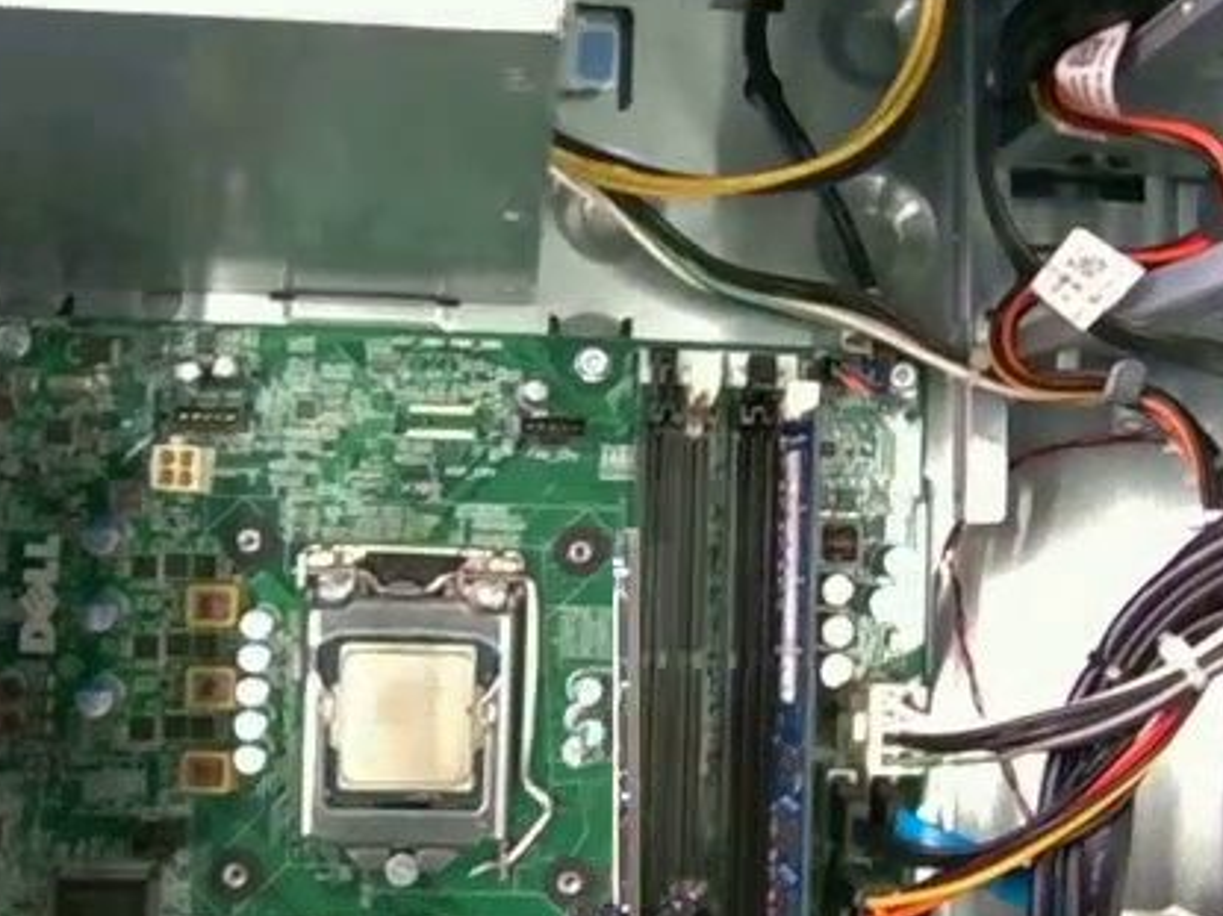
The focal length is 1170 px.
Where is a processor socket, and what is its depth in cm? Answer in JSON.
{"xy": [419, 634], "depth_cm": 26.1}
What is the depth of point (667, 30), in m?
0.286
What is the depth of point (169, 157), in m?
0.179
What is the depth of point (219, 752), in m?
0.256
